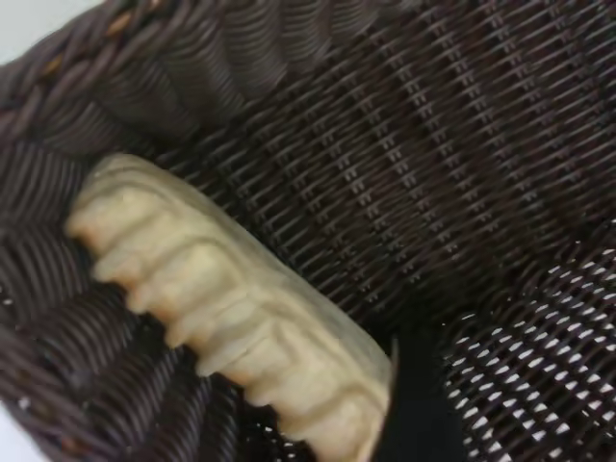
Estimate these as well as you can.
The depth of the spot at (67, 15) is 24.1 cm.
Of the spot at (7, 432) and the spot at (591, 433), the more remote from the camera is the spot at (7, 432).
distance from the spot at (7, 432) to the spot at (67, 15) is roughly 17.7 cm
